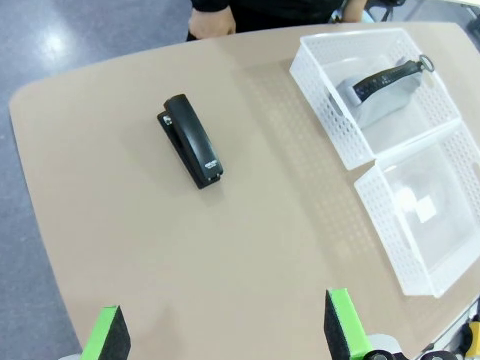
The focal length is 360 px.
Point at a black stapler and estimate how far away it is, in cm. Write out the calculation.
Pixel: (180, 123)
Opposite edges: (167, 100), (214, 181)
Size in pixels = sqrt((214 - 167)^2 + (181 - 100)^2) = 94 px
True size ≈ 11.8 cm
Depth = focal length * true size / size in pixels = 360 * 11.8 / 94 = 45.2 cm
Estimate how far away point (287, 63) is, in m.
0.565
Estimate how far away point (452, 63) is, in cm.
69.8
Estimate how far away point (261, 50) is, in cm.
56.3
